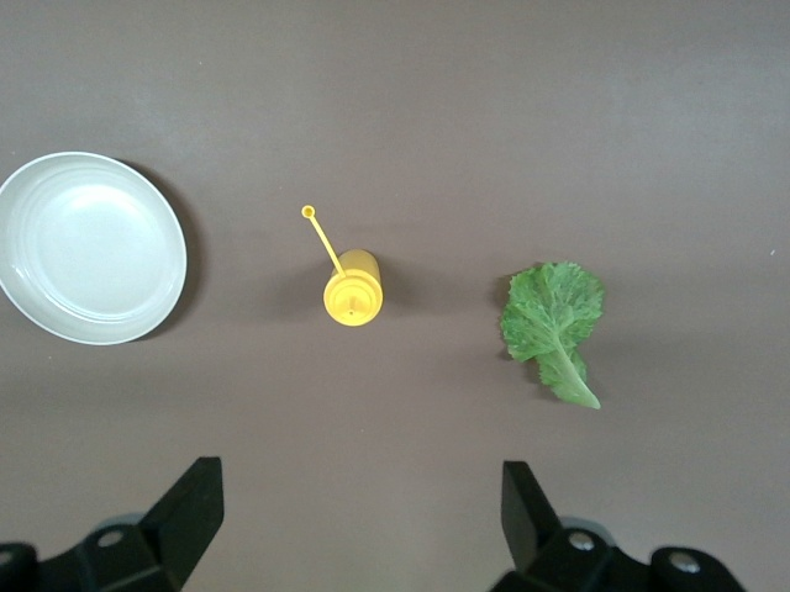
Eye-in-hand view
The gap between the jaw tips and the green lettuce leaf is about 16 in.
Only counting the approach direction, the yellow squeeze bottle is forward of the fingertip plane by 9 in.
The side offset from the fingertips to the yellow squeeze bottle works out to 1 in to the left.
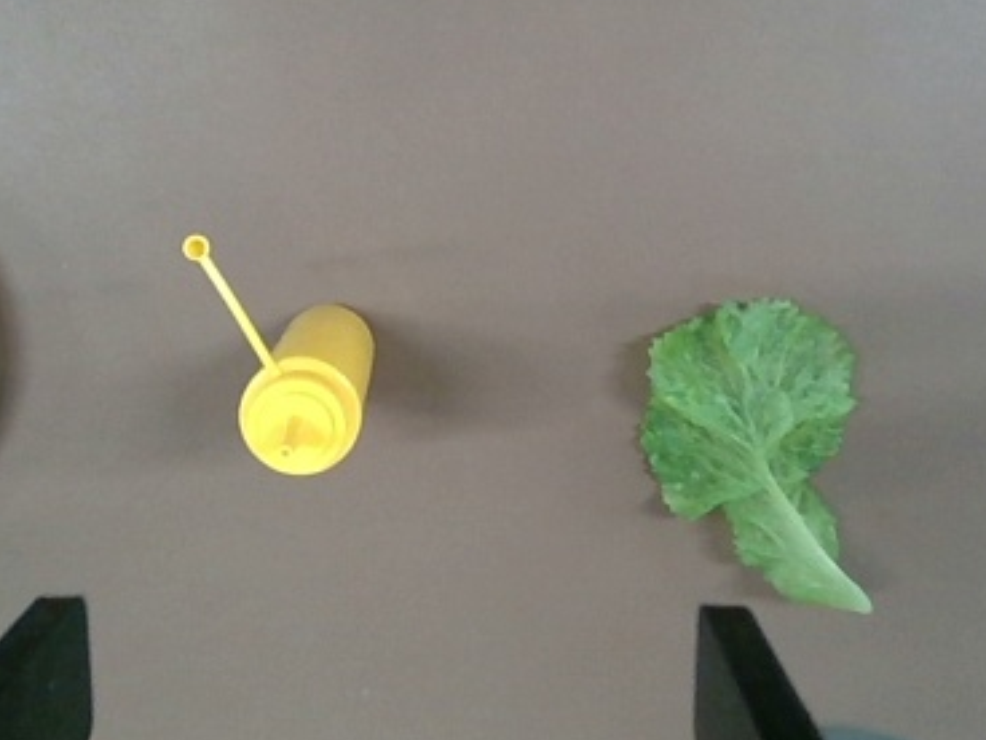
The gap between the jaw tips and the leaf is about 16 in.
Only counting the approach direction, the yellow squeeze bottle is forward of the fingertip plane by 9 in.
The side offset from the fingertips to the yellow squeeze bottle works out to 2 in to the left.
